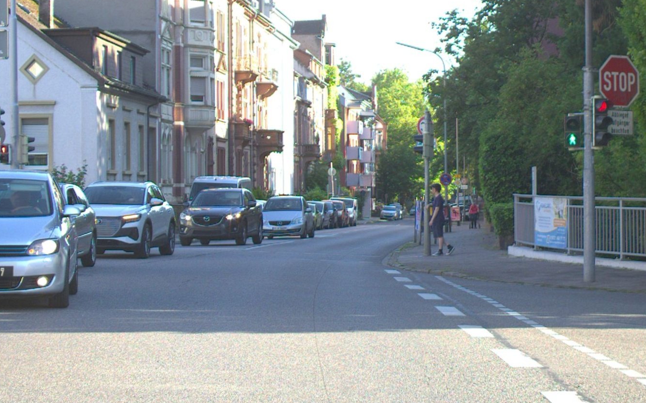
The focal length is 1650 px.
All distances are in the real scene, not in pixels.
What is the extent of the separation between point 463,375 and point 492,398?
126 centimetres

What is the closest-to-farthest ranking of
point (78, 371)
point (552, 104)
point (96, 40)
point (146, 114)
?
point (78, 371)
point (552, 104)
point (96, 40)
point (146, 114)

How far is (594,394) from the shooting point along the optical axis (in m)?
11.2

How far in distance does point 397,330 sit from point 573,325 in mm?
2174

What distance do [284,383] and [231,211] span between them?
35.0 metres

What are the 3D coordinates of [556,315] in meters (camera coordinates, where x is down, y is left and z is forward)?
(1.30, -2.69, 19.07)

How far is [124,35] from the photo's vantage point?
65.5 m

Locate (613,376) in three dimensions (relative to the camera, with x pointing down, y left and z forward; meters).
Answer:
(1.28, -2.14, 12.15)

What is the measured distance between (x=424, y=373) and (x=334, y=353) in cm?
161

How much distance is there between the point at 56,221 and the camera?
726 inches

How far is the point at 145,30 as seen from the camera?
2930 inches

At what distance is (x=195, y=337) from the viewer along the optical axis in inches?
595

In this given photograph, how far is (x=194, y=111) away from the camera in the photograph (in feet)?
259

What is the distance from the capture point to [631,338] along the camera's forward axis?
15879 millimetres

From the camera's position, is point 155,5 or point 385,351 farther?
point 155,5

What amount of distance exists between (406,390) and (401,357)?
213 centimetres

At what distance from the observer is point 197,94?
79641mm

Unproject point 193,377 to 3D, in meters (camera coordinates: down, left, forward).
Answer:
(1.28, 0.95, 12.13)

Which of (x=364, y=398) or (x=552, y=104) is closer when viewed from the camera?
(x=364, y=398)

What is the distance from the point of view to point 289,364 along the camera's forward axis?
12.9 m

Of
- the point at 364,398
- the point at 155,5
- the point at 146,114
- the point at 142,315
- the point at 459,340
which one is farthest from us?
the point at 155,5

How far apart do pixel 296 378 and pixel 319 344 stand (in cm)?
266
